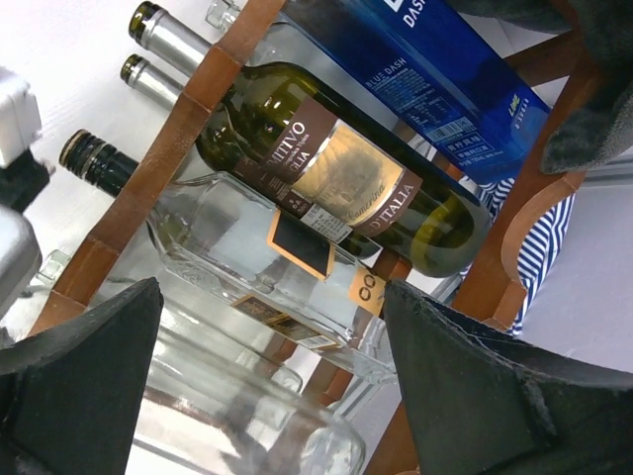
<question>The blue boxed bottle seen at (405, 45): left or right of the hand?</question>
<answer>right</answer>
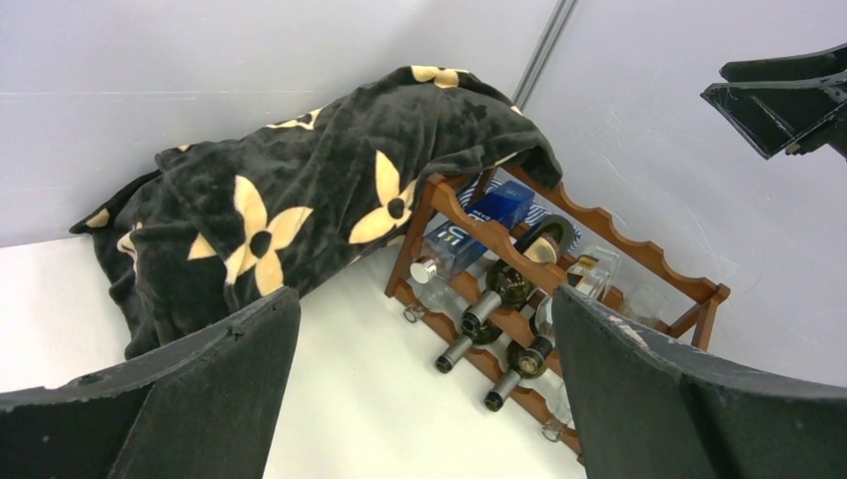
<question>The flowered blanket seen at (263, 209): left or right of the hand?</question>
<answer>left</answer>
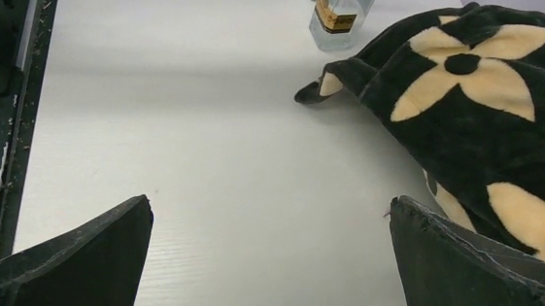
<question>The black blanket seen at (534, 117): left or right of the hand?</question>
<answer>right</answer>
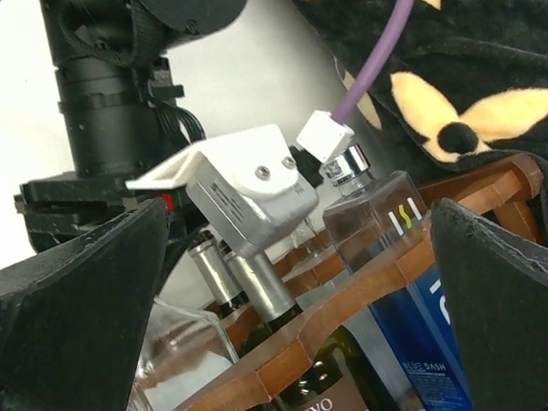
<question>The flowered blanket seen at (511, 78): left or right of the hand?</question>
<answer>right</answer>
